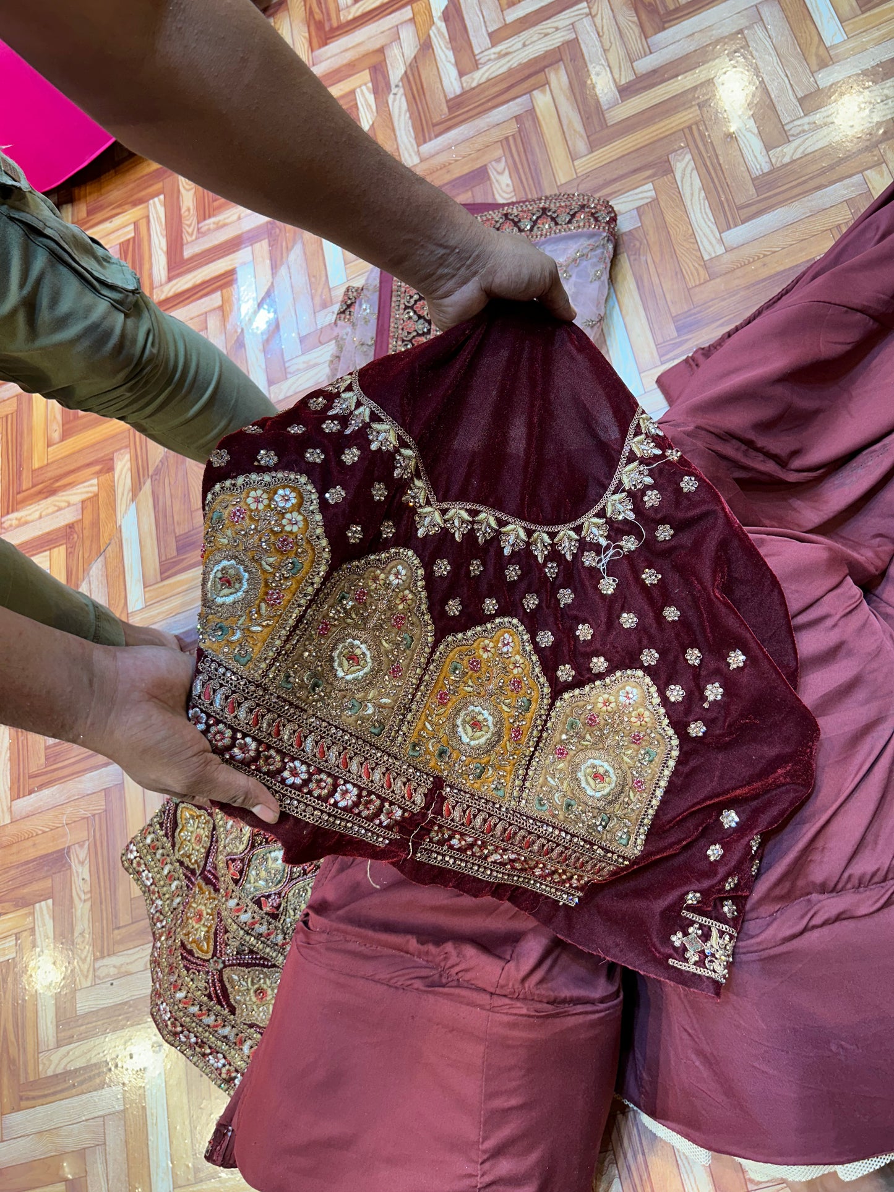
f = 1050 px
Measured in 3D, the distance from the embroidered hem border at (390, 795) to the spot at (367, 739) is 41 mm.
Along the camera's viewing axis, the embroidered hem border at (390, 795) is 686 mm out.
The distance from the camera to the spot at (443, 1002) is 779 mm.
